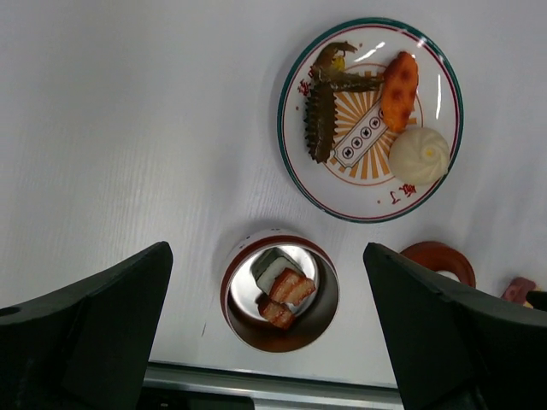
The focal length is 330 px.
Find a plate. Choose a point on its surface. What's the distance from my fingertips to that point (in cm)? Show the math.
Where the fingertips would meet: pixel (270, 251), depth ≈ 14.9 cm
Plate: pixel (355, 188), depth ≈ 35.5 cm
Ahead = object depth - fingertip depth = 35.5 - 14.9 = 20.6 cm
Right of the fingertips ≈ 8.8 cm
Down from the fingertips ≈ -4.0 cm
Total distance = √(ahead² + right² + down²) = √(20.6² + 8.8² + (-4.0)²) = 22.8 cm
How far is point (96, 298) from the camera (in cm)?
8.6
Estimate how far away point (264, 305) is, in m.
0.340
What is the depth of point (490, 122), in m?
0.379
